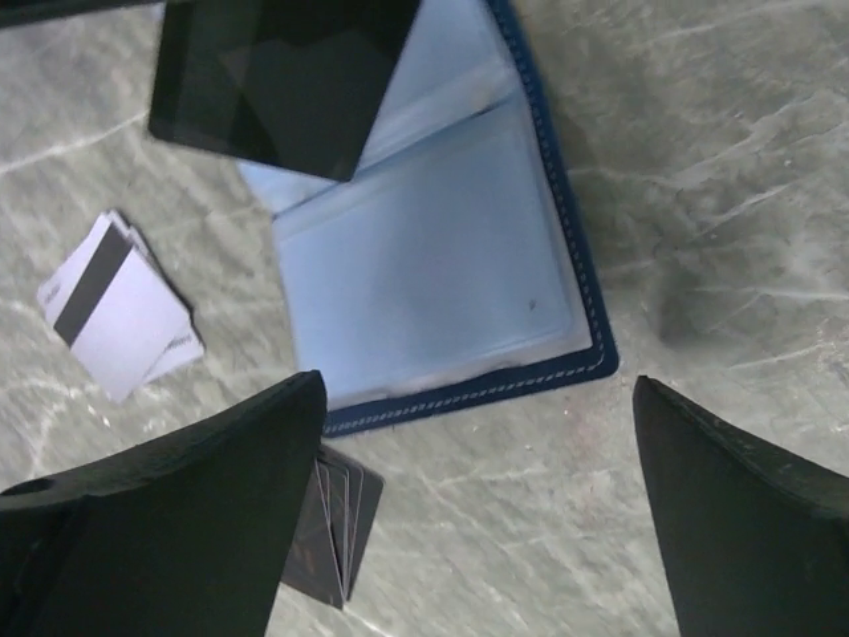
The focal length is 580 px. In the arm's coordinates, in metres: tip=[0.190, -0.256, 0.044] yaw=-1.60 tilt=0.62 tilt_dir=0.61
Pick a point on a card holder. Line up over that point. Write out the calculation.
Card holder: at (446, 304)
Where the gripper would land: (492, 373)
Gap right in the picture ≈ -0.016 m
Gap up in the picture ≈ 0.017 m
Picture right, in the arm's axes = (cos(yaw), sin(yaw)) = (cos(-1.60), sin(-1.60)) = (-0.029, -1.000)
Picture up, in the arm's axes = (-sin(yaw), cos(yaw)) = (1.000, -0.029)
Move = gap right × picture right + gap up × picture up = -0.016 × (-0.029, -1.000) + 0.017 × (1.000, -0.029) = (0.017, 0.016) m
Target = tip + move = (0.190, -0.256) + (0.017, 0.016) = (0.207, -0.240) m
Length of the move = √(0.017² + 0.016²) = 0.023 m
Lined up already (within 0.02 m)? 0.023 ≥ 0.02, so no
